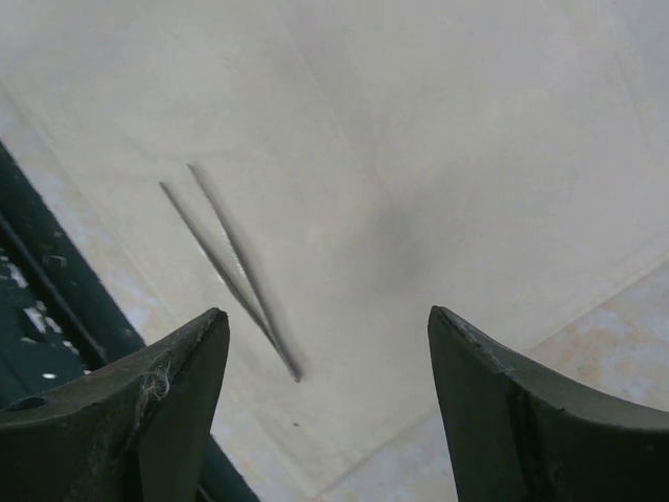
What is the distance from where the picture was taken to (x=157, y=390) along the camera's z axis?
90 millimetres

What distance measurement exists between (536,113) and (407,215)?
0.090 m

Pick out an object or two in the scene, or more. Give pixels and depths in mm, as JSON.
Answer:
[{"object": "tweezers", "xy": [289, 364], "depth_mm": 267}]

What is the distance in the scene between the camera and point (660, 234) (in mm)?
247

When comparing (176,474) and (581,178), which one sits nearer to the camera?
(176,474)

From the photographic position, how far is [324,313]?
263 mm

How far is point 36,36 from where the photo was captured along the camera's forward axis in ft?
0.848

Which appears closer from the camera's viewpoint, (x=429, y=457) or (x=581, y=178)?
(x=581, y=178)

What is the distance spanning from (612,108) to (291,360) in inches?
8.99

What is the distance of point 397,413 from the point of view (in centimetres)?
26.7

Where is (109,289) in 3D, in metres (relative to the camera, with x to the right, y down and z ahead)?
(-0.135, 0.023, 0.271)

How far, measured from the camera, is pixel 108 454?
0.070 m

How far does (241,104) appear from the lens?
255 mm

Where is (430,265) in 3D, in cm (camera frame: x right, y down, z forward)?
(5.5, 0.8, 25.7)

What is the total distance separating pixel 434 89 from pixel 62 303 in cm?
25.5

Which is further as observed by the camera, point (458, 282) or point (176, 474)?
point (458, 282)

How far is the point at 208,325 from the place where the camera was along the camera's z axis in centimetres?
12.5

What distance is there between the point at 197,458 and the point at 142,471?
0.121 ft
